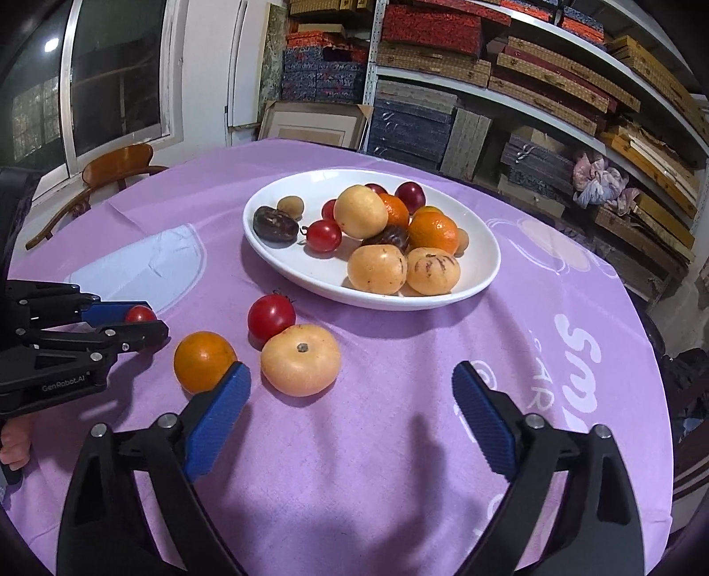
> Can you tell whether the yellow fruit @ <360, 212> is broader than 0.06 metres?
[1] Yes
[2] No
[2]
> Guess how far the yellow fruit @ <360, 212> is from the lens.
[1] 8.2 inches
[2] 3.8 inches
[1]
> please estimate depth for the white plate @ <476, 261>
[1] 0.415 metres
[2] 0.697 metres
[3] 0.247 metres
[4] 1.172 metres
[3]
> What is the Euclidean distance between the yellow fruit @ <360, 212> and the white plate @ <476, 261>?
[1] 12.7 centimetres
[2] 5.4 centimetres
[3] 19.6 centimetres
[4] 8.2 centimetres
[1]
